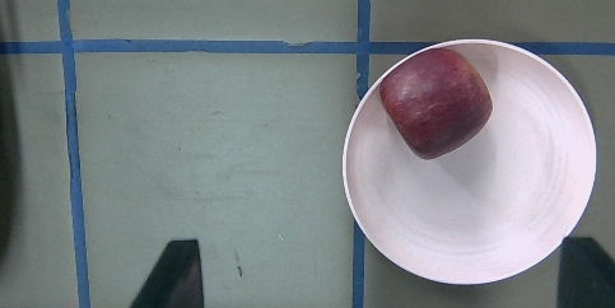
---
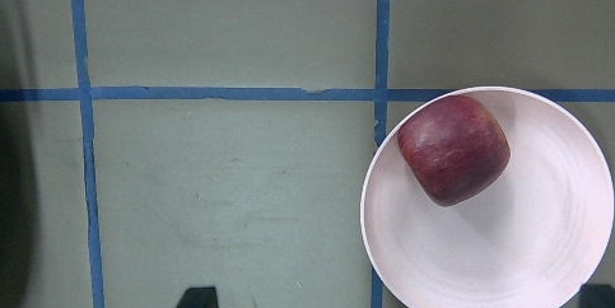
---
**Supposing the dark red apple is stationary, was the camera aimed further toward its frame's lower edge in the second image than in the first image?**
no

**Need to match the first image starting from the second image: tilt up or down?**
down

